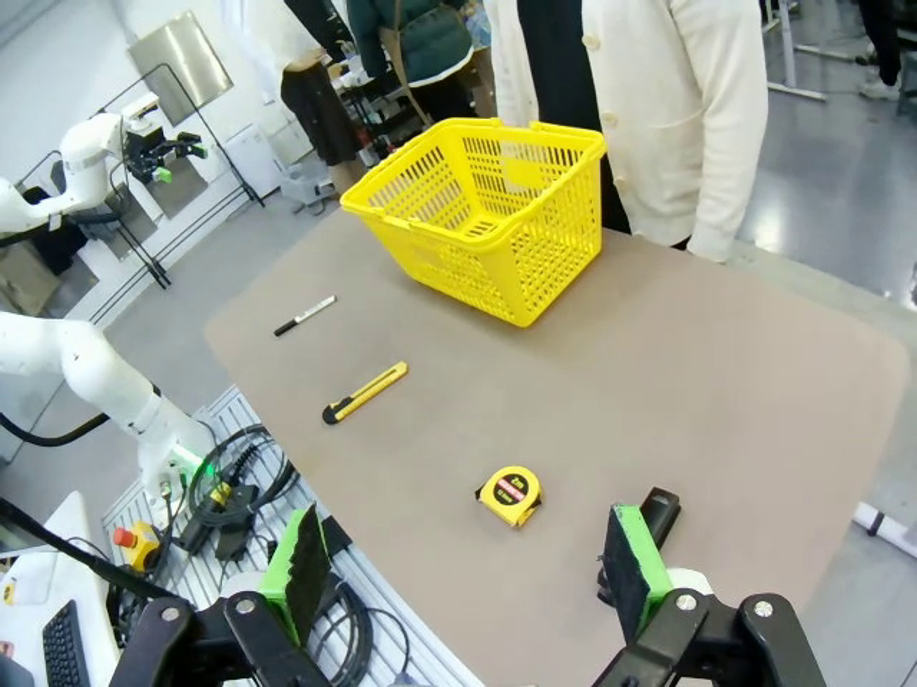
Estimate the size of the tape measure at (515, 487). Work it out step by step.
Physical size ≈ 5.7 cm
Edge pixels: (496, 512), (529, 471)
Apparent size = sqrt((529 - 496)^2 + (512 - 471)^2) = 53 px
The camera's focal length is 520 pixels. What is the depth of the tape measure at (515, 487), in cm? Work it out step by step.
Depth = focal length * physical size / apparent size = 520 * 5.7 / 53 = 55.9 cm
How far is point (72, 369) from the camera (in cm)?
71.2
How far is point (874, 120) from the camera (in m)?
2.04
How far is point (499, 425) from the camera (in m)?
0.62
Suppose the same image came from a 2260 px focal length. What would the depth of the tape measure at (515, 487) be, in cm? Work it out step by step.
Depth = focal length * physical size / apparent size = 2260 * 5.7 / 53 = 243.1 cm
